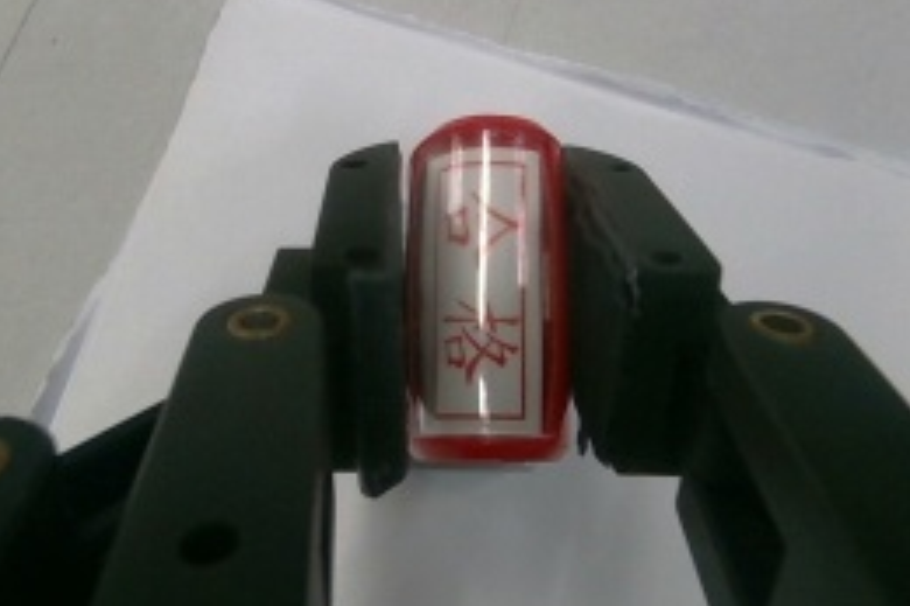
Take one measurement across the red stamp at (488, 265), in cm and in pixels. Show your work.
True size: about 4.7 cm
Edge pixels: (488, 117), (488, 460)
Apparent size = 460 - 117 = 343 px
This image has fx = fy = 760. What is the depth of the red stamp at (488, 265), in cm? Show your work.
Depth = focal length * true size / apparent size = 760 * 4.7 / 343 = 10.4 cm
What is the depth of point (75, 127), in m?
0.142
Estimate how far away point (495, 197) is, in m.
0.103
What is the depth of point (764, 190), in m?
0.145
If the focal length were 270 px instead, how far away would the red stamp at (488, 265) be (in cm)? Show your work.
Depth = focal length * true size / apparent size = 270 * 4.7 / 343 = 3.7 cm
